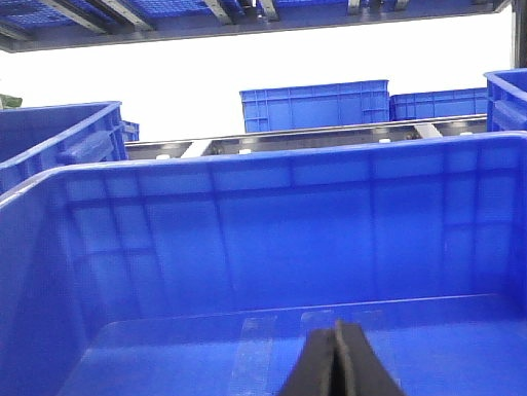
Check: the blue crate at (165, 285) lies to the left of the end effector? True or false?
True.

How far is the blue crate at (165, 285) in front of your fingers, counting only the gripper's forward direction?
Projected onto the approach axis, the distance from the fingertips to the blue crate at (165, 285) comes to 0.335 metres.

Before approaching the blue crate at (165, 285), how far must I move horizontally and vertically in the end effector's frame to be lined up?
In gripper coordinates, pointing the fingers straight at the blue crate at (165, 285) calls for a shift of 0.158 metres left and 0.151 metres down.

